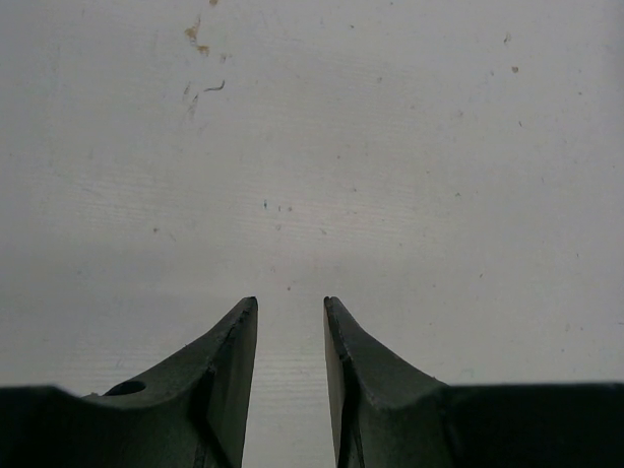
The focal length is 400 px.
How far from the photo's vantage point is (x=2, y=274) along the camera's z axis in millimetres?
249

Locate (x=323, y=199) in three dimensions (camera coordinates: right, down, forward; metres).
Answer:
(0.009, -0.026, 0.299)

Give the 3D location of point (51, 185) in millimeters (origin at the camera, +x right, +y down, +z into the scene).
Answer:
(-170, -32, 257)

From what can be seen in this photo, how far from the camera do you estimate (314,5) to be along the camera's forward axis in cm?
30.1

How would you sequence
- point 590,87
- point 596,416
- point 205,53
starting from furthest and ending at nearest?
point 590,87, point 205,53, point 596,416

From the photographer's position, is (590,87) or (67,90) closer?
(67,90)

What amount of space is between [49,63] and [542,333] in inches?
16.99

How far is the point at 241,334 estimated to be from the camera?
0.105 meters

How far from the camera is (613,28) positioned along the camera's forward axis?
367 mm

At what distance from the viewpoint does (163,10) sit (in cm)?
27.5

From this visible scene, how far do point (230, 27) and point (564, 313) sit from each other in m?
0.364

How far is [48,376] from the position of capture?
0.253 m

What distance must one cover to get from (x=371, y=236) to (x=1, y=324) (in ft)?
0.839

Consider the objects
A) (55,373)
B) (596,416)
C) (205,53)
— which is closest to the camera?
(596,416)

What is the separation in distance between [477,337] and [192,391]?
309 mm

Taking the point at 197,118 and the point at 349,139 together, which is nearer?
the point at 197,118

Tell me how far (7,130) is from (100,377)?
171 mm

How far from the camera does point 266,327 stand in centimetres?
28.7

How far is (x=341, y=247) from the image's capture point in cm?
30.1

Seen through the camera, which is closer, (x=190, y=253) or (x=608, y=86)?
(x=190, y=253)

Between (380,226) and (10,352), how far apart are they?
0.869ft

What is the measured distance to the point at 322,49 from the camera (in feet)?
0.989

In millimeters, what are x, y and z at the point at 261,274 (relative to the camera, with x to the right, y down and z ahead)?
(-36, 29, 287)
